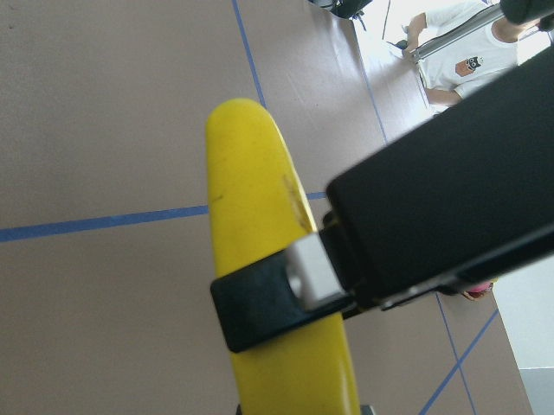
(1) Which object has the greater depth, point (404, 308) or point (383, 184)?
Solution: Point (404, 308).
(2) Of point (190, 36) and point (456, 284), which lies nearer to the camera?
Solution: Point (456, 284).
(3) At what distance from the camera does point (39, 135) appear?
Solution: About 34.7 cm.
